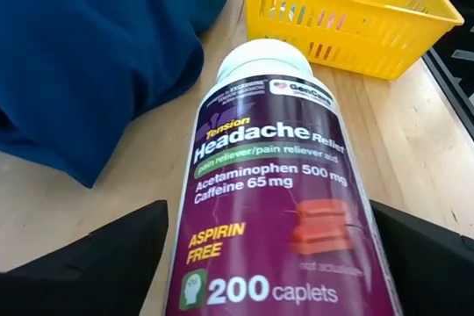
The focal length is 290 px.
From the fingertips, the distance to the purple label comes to 4.8cm.
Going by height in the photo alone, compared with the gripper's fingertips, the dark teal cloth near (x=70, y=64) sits higher.
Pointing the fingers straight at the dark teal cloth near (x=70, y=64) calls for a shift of 7.9cm to the left and 5.3cm up.
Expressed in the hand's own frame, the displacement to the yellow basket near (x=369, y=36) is 8.2cm to the right, 7.0cm up and 12.3cm forward.
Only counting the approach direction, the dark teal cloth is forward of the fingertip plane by 2.4cm.
